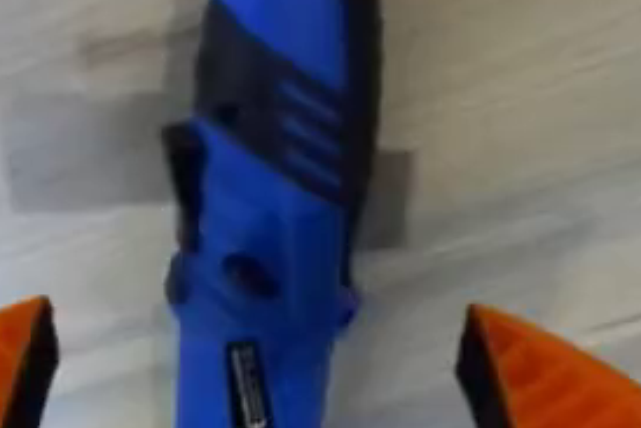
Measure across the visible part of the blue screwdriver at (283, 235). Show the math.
Actual span ≈ 4.7 cm
Edge pixels: (177, 226), (350, 241)
Span in pixels = √((350 - 177)² + (241 - 226)²) = 174 px
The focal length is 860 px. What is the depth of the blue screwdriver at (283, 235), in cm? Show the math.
Depth = focal length · actual span / span in pixels = 860 · 4.7 / 174 = 23.2 cm
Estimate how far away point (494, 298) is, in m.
0.282
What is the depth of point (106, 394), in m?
0.298
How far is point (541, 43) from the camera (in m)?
0.236
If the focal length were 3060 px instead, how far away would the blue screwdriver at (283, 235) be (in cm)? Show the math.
Depth = focal length · actual span / span in pixels = 3060 · 4.7 / 174 = 82.7 cm
